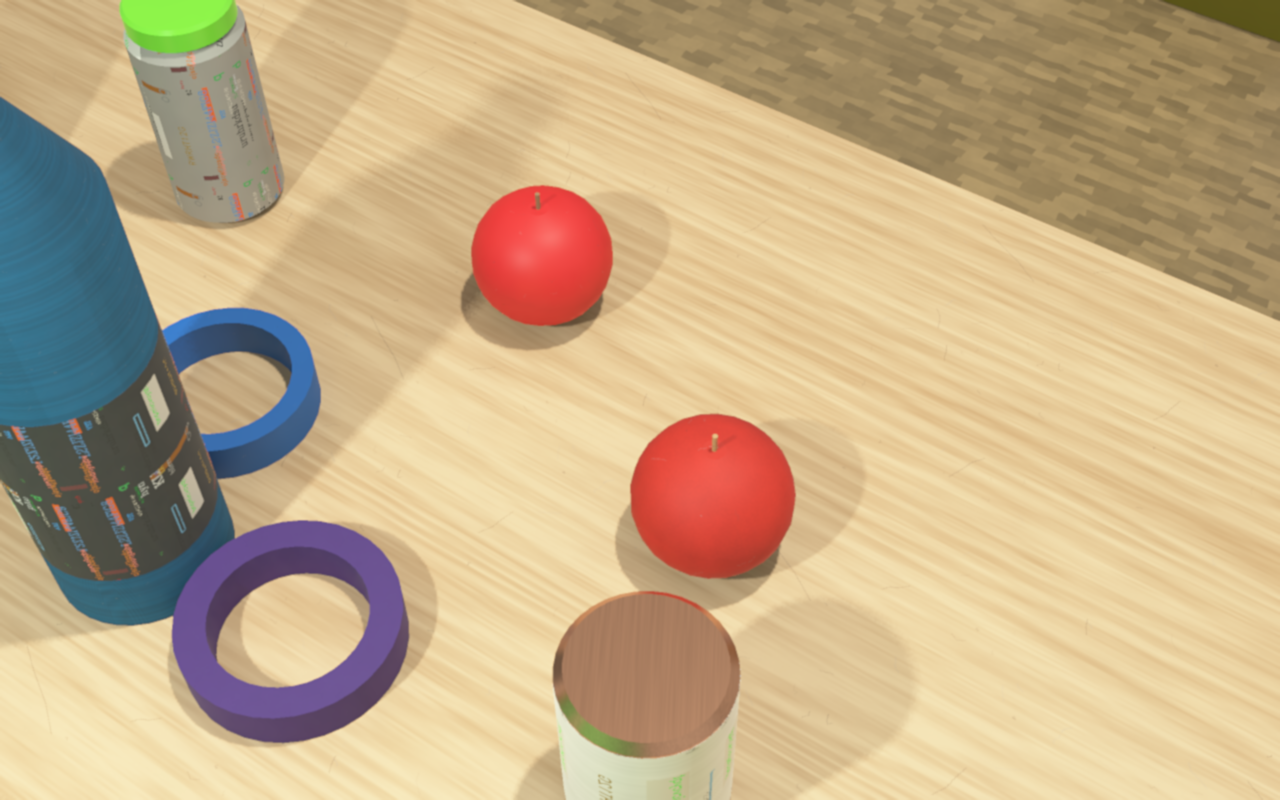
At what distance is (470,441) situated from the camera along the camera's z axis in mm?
821

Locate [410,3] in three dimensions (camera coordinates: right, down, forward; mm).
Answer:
(-155, -268, 1058)

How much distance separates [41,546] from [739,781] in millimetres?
335

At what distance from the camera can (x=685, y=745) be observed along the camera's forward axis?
0.593m

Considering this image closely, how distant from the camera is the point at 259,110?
2.901ft

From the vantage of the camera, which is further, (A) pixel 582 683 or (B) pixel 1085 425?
(B) pixel 1085 425

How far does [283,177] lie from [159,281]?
0.099 m

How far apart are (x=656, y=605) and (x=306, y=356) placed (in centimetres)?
29.1

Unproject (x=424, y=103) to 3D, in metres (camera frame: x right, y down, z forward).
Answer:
(-0.137, -0.188, 0.993)

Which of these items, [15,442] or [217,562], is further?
[217,562]

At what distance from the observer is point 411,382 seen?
33.35 inches

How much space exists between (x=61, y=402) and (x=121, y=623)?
0.543ft

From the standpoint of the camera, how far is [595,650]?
2.020 feet

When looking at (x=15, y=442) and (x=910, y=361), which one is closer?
(x=15, y=442)

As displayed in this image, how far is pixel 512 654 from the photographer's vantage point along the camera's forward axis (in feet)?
2.429

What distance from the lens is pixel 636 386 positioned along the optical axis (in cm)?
84.4

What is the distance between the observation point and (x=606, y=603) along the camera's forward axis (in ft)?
2.065
